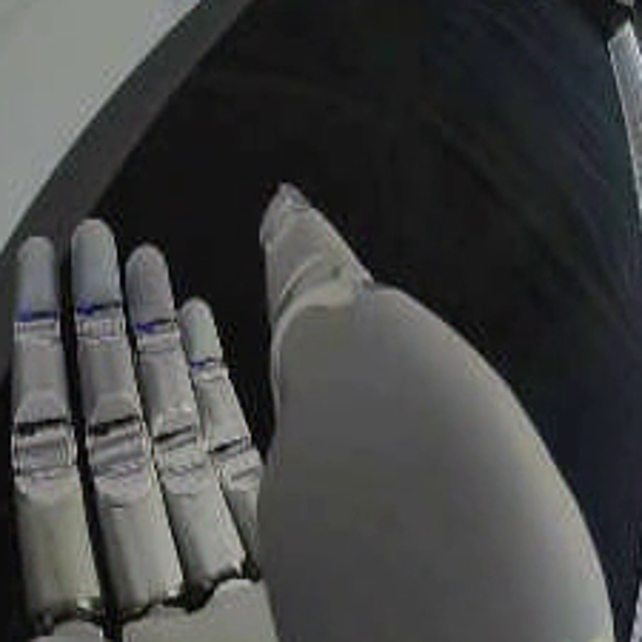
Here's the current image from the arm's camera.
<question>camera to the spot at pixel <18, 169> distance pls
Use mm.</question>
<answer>about 179 mm</answer>
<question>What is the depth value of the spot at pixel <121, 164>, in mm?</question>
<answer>about 337 mm</answer>
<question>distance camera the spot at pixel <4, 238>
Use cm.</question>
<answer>about 18.9 cm</answer>
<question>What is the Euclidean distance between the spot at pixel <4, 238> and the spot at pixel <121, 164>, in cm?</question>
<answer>about 16.9 cm</answer>
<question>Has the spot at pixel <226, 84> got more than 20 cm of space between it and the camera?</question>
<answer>yes</answer>
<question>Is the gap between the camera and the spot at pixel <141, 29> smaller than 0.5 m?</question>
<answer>yes</answer>
